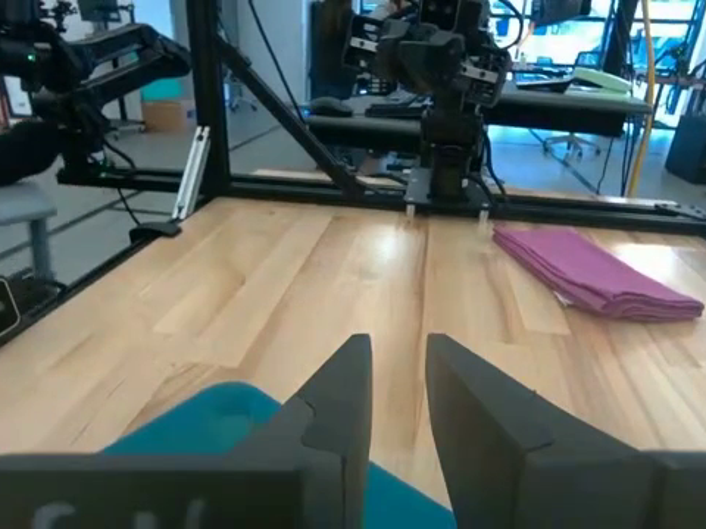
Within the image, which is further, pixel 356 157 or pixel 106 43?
pixel 356 157

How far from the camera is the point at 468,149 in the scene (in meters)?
0.686

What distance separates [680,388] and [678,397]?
0.48 inches

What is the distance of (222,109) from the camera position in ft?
2.338

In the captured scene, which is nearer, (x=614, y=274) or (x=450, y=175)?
(x=614, y=274)

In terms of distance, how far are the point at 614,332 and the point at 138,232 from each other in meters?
0.546

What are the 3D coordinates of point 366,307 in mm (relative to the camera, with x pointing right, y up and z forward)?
(14, -41, 456)

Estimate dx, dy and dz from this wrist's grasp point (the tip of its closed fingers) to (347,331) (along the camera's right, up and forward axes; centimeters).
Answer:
(-1.6, -4.0, 31.1)

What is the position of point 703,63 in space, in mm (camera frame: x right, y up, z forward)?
(3144, 1798, 4169)

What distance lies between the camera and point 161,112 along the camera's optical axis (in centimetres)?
472.5

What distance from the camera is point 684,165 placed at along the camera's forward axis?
4225 millimetres

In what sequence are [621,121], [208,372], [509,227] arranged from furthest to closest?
1. [621,121]
2. [509,227]
3. [208,372]

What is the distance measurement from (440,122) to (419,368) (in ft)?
1.349

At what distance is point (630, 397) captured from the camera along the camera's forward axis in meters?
0.348

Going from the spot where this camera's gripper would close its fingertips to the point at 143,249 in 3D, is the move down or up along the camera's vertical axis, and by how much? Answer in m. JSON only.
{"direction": "up", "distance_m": 0.037}

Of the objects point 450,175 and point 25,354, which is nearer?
point 25,354

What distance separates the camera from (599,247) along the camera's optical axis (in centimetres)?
58.8

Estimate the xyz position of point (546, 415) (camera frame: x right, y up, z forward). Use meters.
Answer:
(0.028, -0.022, 0.067)

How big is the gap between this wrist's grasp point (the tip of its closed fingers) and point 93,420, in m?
0.287

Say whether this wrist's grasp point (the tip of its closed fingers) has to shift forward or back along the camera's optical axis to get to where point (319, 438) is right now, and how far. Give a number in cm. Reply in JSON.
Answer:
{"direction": "back", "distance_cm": 4.8}

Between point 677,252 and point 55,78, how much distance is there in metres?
0.915

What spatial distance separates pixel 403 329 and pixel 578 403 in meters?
0.150

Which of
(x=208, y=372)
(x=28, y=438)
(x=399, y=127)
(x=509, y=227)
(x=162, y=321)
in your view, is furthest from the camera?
(x=399, y=127)

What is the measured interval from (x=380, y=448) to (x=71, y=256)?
0.470 m

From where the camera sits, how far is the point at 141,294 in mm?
468

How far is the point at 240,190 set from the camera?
75.9cm

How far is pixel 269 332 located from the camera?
41.4 cm
